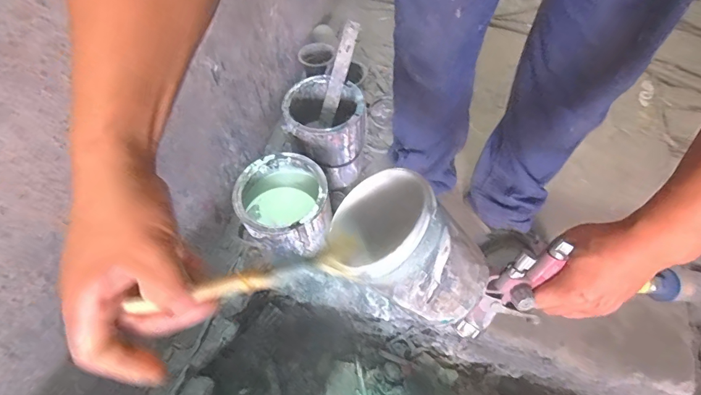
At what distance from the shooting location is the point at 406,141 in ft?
2.459

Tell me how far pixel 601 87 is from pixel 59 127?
0.661 m

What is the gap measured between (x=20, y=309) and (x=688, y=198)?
2.108 feet

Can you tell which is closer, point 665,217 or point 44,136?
point 665,217

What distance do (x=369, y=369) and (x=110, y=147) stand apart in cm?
85.0

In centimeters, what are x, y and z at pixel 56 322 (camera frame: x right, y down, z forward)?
(-35.5, 15.1, 47.7)

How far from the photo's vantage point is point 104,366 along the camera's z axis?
23.1 centimetres

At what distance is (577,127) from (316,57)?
0.659 metres

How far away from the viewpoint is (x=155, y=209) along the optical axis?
0.231 m

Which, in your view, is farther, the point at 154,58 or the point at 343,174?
the point at 343,174

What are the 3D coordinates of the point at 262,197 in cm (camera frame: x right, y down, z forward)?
(-16.9, 0.0, 75.2)

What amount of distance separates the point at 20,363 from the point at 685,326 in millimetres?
1082

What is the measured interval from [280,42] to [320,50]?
11.7 cm

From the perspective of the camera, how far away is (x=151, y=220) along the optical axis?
0.750ft

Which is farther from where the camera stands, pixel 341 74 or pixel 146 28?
pixel 341 74

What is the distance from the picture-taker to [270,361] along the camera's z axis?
972mm

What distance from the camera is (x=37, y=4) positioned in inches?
14.63

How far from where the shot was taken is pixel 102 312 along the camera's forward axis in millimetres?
224

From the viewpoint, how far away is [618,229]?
0.344m

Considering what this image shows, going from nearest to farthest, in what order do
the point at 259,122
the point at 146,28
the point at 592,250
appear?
the point at 146,28 → the point at 592,250 → the point at 259,122

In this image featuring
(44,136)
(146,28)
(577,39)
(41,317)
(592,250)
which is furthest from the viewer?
(577,39)

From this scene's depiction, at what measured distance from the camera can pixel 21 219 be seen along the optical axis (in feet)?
1.323

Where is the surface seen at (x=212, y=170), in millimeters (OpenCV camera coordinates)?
(-277, -54, 789)
